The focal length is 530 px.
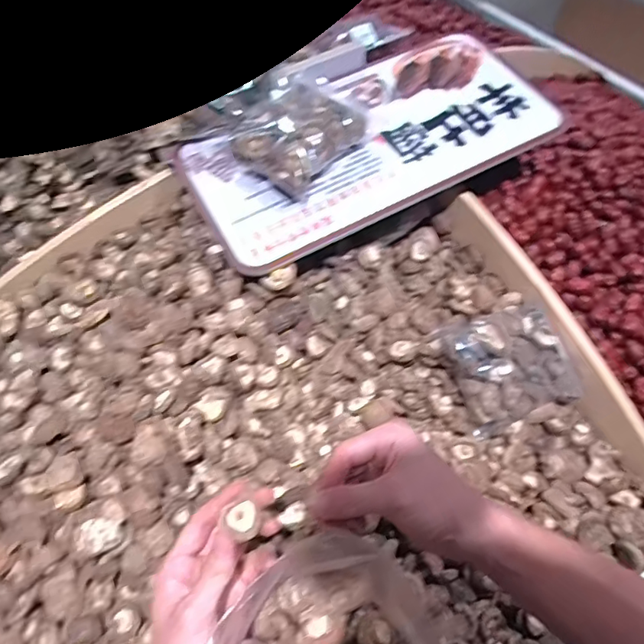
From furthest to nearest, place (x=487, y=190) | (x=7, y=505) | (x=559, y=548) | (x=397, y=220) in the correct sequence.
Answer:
(x=487, y=190), (x=397, y=220), (x=7, y=505), (x=559, y=548)

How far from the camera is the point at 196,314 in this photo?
0.606 m

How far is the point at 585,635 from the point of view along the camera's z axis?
13.94 inches

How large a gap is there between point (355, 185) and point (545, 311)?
0.945 feet

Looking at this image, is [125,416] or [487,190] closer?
[125,416]

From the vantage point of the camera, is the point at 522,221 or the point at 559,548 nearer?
the point at 559,548

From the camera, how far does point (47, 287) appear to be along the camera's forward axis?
699mm

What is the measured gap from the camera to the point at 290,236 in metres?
0.625

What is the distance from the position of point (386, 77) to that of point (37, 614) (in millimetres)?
781

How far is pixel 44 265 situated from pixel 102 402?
0.230 m

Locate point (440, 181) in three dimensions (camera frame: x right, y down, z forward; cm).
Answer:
(14.6, -17.3, 65.7)

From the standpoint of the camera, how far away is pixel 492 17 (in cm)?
147.3

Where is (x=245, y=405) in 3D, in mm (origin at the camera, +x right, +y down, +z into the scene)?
(-86, 94, 598)

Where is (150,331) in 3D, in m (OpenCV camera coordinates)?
(-0.193, 0.011, 0.597)

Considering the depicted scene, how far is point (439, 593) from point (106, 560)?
1.095 feet

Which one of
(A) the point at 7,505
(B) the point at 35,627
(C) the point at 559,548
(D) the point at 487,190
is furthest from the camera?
(D) the point at 487,190

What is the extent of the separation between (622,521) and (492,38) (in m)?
1.181

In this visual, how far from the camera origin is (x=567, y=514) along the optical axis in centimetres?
59.7

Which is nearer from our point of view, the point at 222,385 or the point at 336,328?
the point at 222,385

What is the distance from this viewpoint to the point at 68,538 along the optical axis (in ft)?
1.803

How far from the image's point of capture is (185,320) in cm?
60.2

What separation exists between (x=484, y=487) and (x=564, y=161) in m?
0.511

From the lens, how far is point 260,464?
1.843 ft
